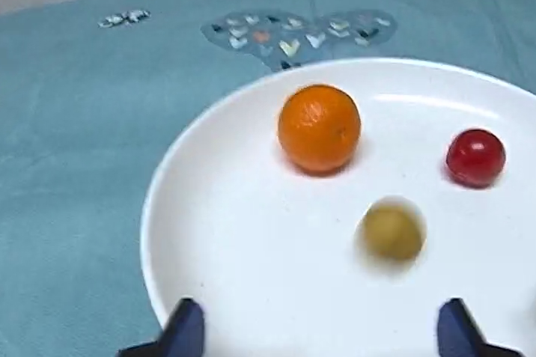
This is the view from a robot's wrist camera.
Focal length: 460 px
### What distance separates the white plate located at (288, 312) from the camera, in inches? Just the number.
7.6

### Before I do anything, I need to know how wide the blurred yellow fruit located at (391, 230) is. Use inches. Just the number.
1.1

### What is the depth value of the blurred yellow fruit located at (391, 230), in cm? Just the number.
19.3

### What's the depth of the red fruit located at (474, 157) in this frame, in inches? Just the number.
9.3

